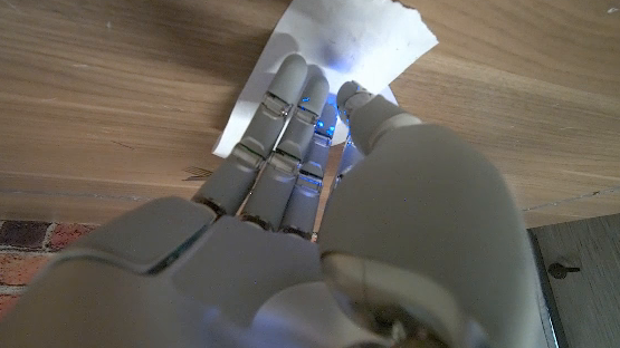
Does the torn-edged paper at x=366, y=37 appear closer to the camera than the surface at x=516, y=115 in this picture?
Yes.
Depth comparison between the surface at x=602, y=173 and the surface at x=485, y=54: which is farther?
surface at x=602, y=173
